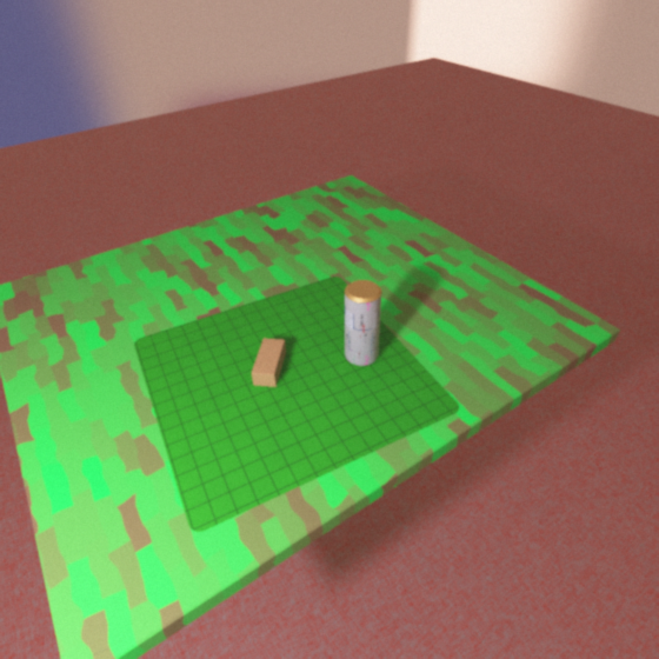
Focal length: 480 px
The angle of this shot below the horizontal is 41°.
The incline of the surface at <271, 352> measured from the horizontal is 0°.
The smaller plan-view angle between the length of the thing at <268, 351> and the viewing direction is 9°.
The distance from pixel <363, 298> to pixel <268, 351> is 17.9 cm.
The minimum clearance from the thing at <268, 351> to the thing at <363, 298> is 9.7 cm.
